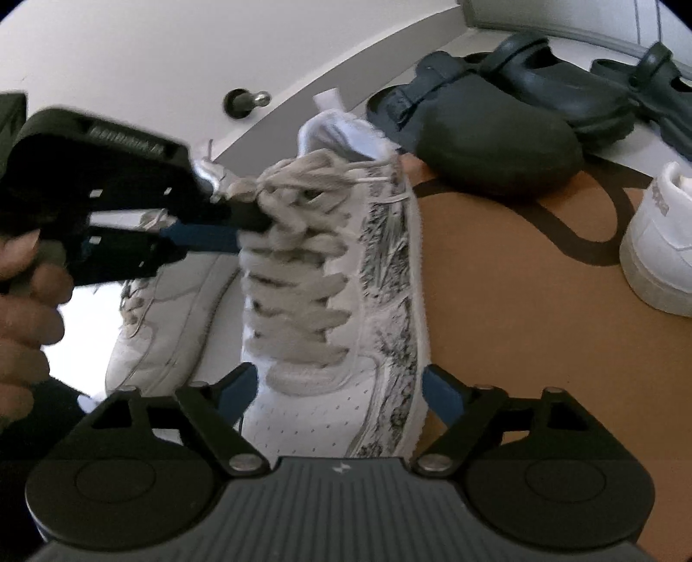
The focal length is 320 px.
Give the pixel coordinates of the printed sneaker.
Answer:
(346, 276)

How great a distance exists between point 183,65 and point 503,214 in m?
0.402

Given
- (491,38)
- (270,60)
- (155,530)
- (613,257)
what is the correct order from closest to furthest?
(155,530) → (613,257) → (270,60) → (491,38)

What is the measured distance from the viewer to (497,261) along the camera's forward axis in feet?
0.753

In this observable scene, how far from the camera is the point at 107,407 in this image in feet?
0.219

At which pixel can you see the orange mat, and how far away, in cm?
(519, 324), 19.9 cm

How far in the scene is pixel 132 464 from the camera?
47 millimetres

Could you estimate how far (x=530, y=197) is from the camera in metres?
0.245

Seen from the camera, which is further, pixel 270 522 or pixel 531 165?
pixel 531 165

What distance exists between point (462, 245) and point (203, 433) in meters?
0.234

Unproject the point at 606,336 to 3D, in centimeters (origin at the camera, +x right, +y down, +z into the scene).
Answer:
(17.7, 2.9, 16.7)

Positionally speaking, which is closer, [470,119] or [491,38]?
[470,119]

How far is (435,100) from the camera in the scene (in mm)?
252

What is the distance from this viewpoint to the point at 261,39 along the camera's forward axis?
0.330 m

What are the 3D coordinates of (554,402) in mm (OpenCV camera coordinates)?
(57, 30, 73)

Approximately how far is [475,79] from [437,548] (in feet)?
1.091

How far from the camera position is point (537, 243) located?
0.222 m

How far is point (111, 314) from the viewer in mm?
366

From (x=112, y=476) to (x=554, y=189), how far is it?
0.334 m
